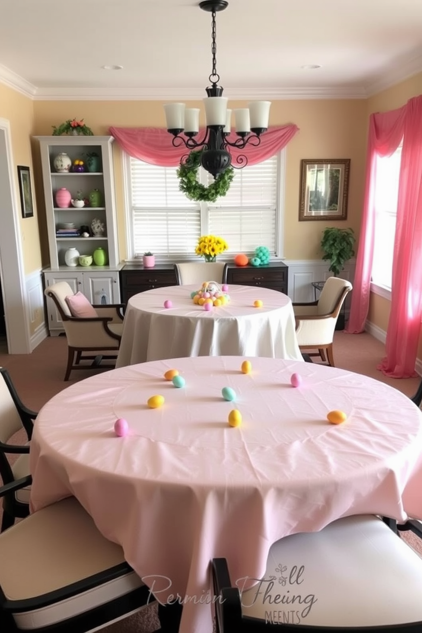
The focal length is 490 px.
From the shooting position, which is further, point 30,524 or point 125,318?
point 125,318

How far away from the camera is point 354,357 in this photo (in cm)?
486

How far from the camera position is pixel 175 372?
2.23 meters

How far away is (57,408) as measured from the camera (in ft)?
6.31

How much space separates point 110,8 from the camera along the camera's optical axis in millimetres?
2955

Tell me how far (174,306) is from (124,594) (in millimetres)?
2443

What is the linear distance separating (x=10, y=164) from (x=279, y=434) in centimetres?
418

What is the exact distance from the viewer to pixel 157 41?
3.62 m

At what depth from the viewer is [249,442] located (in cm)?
162

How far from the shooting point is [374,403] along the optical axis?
1.93 metres

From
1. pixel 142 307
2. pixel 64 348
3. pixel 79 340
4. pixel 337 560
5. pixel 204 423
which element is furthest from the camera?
pixel 64 348

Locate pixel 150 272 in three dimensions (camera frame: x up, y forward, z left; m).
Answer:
(0.50, 5.54, 0.68)

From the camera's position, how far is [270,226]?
6.01 metres

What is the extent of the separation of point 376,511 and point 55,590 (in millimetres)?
971

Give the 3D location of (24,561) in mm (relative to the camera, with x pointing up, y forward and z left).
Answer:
(-740, 1471, 563)

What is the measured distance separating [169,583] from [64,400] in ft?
2.84

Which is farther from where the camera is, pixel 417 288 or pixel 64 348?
pixel 64 348

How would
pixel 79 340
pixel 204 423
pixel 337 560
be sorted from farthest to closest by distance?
pixel 79 340 > pixel 204 423 > pixel 337 560

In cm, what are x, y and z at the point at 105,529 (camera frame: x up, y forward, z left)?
(-64, 147, 32)

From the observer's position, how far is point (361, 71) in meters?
4.77

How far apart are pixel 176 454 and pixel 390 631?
0.79 metres

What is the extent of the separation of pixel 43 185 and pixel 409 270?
13.4 feet

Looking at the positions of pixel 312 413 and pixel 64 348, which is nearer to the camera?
pixel 312 413
